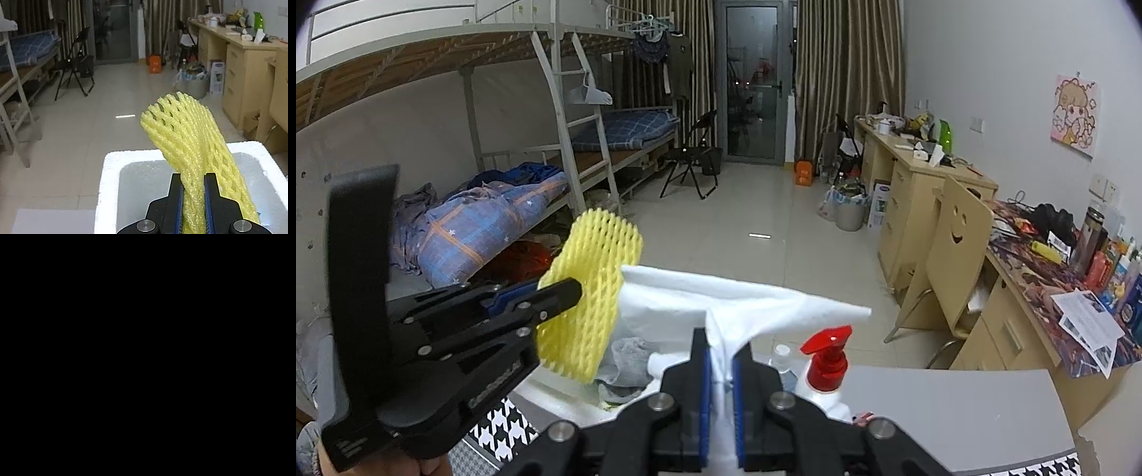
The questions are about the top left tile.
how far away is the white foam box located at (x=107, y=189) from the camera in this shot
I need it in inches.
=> ~7.9 inches
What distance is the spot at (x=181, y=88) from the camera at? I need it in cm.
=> ~250.3 centimeters
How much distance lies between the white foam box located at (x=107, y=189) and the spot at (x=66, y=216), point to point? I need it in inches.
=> ~8.5 inches
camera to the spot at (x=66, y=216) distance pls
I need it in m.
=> ~0.359 meters
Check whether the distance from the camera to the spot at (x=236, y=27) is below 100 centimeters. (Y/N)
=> N
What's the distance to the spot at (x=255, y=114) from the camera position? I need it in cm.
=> ~171.8 centimeters
